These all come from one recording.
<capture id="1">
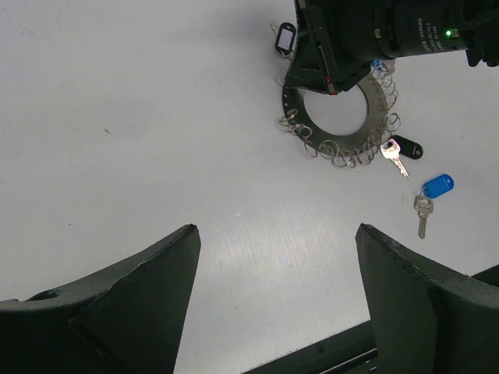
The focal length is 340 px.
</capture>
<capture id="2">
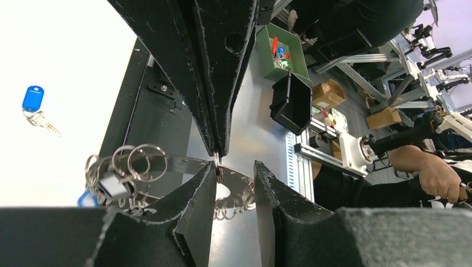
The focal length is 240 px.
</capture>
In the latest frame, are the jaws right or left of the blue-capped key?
right

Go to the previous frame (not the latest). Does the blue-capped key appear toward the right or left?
right

